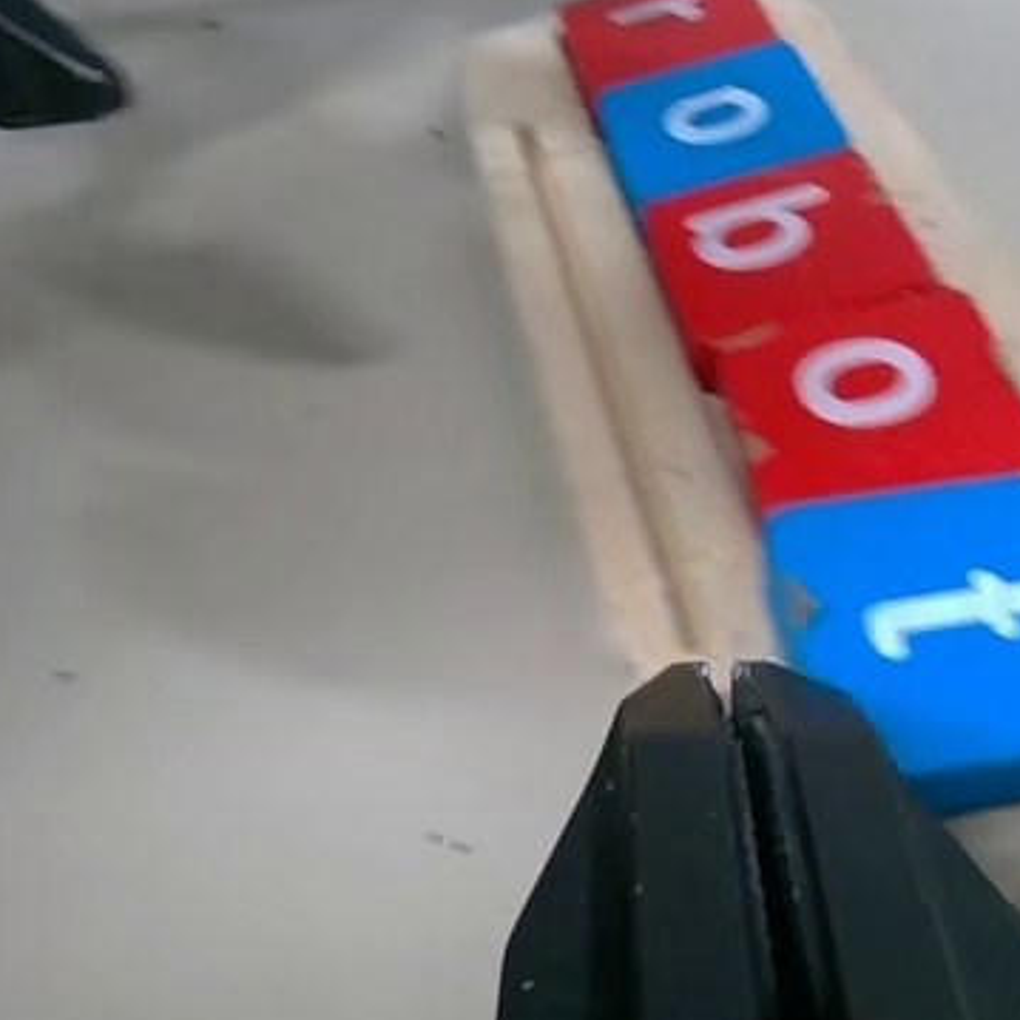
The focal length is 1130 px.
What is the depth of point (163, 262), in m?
0.183
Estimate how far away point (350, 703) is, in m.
0.123
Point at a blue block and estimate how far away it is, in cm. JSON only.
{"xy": [950, 606], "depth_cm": 10.4}
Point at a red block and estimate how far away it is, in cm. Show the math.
Position in the image: (791, 242)
Endpoints: (670, 302), (890, 202)
Apparent size = sqrt((890 - 670)^2 + (302 - 202)^2) = 242 px
Physical size ≈ 3.1 cm
Distance from the camera = focal length * physical size / apparent size = 1130 * 3.1 / 242 = 14.5 cm
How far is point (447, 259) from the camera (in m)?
0.168
